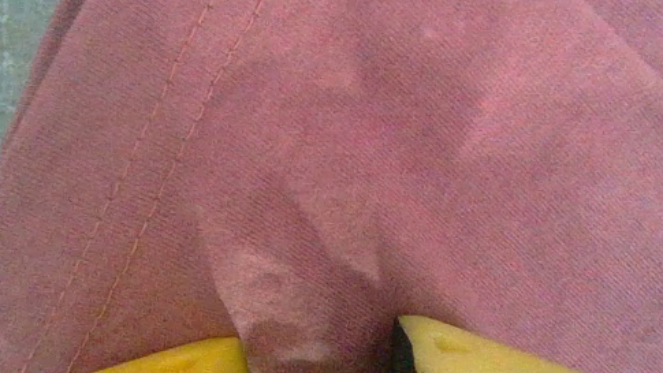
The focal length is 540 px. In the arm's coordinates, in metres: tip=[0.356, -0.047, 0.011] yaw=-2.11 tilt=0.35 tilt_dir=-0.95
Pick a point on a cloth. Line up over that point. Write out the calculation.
Cloth: pixel (365, 71)
Spot straight below the gripper: (313, 346)
Offset right in the image ~ 0.009 m
Offset up in the image ~ 0.047 m
Image right, in the arm's axes = (cos(yaw), sin(yaw)) = (cos(-2.11), sin(-2.11)) = (-0.513, -0.858)
Image up, in the arm's axes = (-sin(yaw), cos(yaw)) = (0.858, -0.513)
Move = offset right * image right + offset up * image up = 0.009 * (-0.513, -0.858) + 0.047 * (0.858, -0.513) = (0.036, -0.032) m
Target = tip + move = (0.356, -0.047) + (0.036, -0.032) = (0.392, -0.079) m
Length of the move = sqrt(0.036**2 + (-0.032)**2) = 0.048 m
Lined up to begin with (within 0.02 m)? 0.048 >= 0.02, so no
